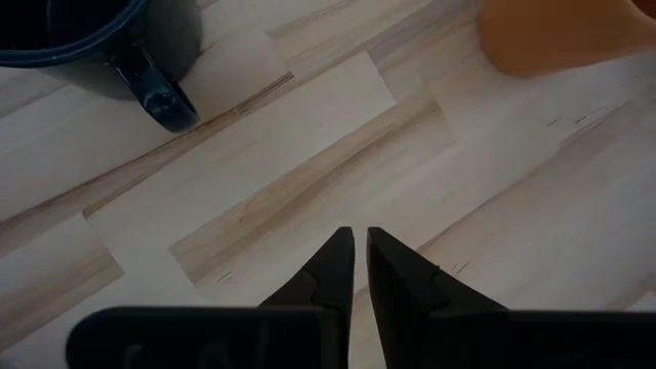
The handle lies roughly 11cm from the fingertips.
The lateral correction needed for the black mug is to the left.
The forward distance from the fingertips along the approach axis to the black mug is 4cm.
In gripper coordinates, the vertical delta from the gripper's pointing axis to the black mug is 6cm up.
